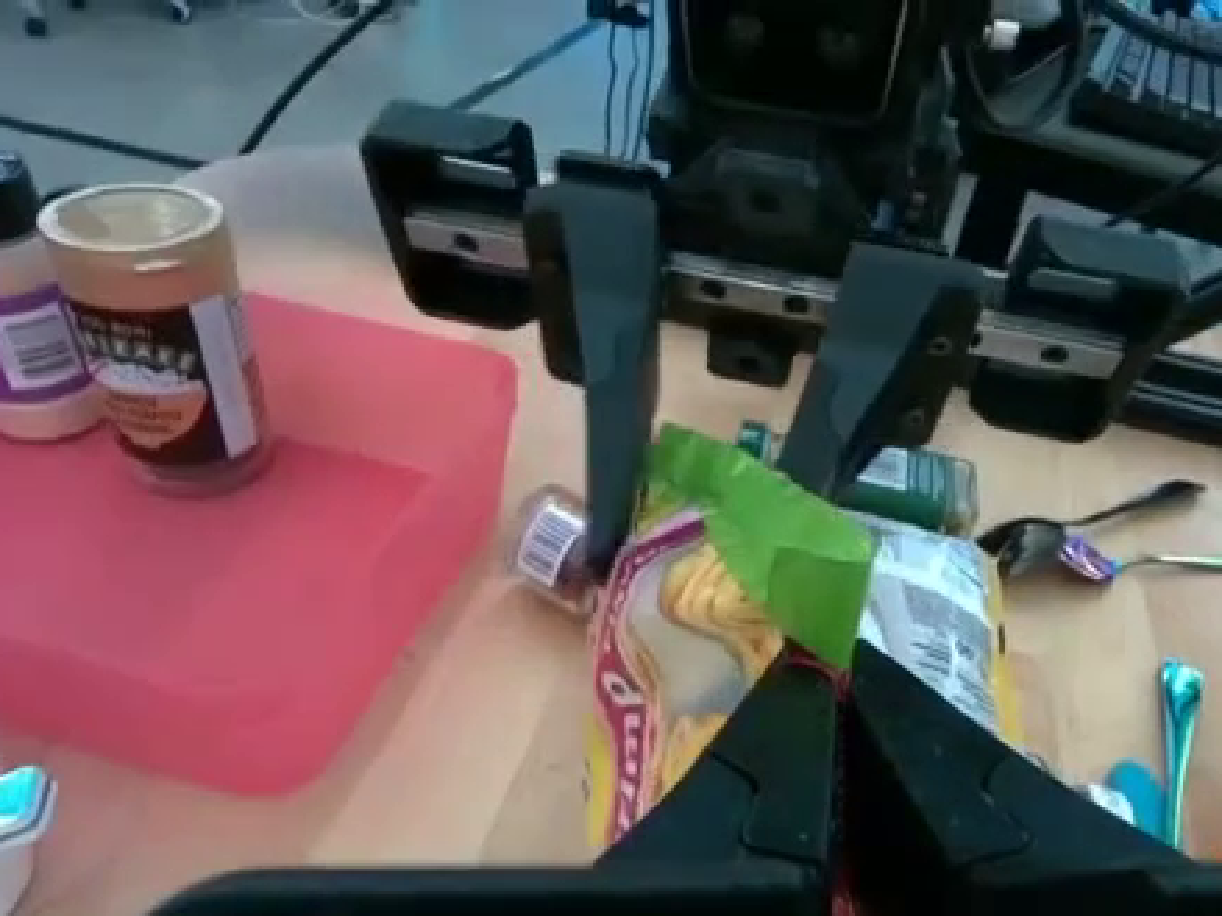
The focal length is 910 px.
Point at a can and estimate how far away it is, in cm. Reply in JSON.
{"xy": [135, 235], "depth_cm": 32.1}
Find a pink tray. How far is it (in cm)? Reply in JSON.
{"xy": [179, 630], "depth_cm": 32.6}
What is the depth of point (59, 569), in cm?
34.0
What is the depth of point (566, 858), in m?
0.281
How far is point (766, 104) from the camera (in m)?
0.198
